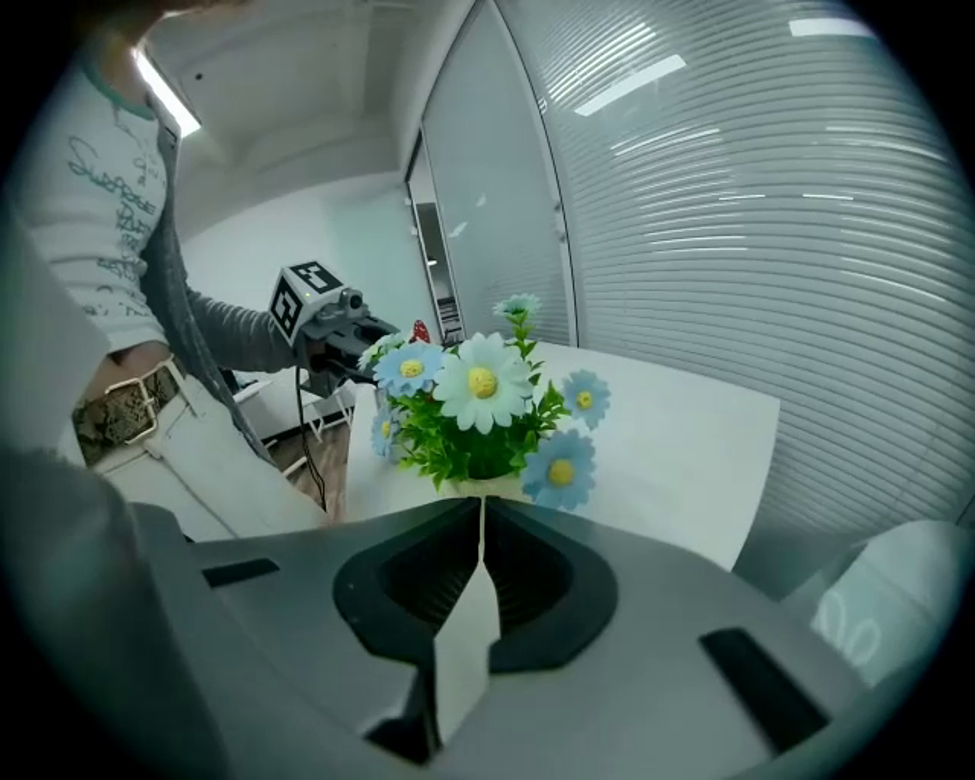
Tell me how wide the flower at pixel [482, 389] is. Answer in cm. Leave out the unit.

3.6

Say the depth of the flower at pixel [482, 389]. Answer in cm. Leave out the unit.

8.5

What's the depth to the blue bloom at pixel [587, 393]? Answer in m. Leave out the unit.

0.136

